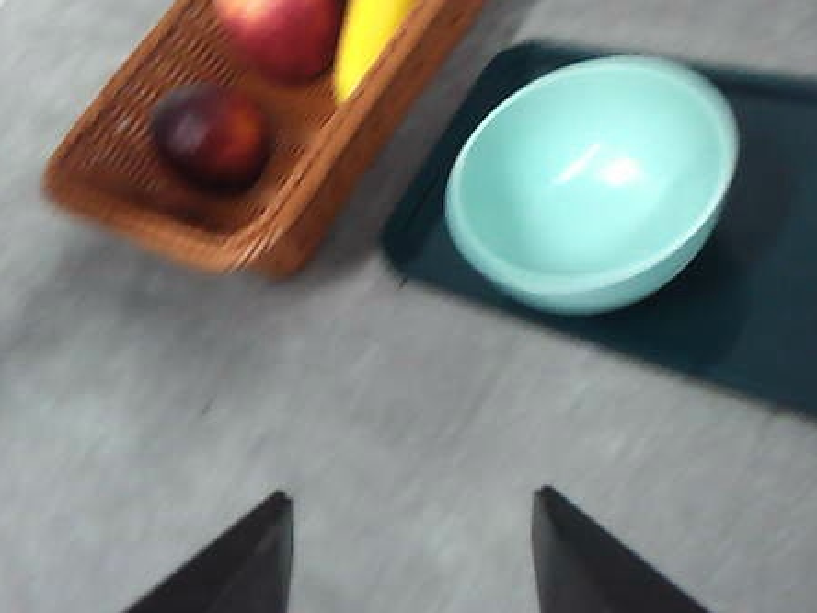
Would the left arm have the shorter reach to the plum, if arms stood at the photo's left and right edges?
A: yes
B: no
A
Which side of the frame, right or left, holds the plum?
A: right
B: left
B
